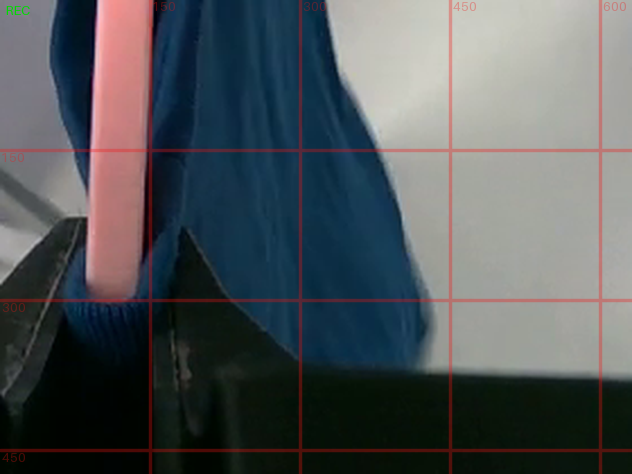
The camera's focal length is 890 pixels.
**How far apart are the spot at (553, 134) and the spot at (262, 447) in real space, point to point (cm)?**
75.3 centimeters.

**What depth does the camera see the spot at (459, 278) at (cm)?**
72.0 centimeters.

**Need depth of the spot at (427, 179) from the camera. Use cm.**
76.8 centimeters.

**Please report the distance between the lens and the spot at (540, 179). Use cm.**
74.2 centimeters.

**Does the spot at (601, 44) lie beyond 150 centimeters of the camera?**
No.

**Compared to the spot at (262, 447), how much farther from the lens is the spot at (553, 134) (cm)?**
72.2 centimeters.

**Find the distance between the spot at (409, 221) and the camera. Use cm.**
75.3 centimeters.

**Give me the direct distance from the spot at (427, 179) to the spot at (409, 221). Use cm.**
4.3 centimeters.

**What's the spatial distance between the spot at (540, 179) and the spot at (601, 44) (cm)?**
13.9 centimeters.

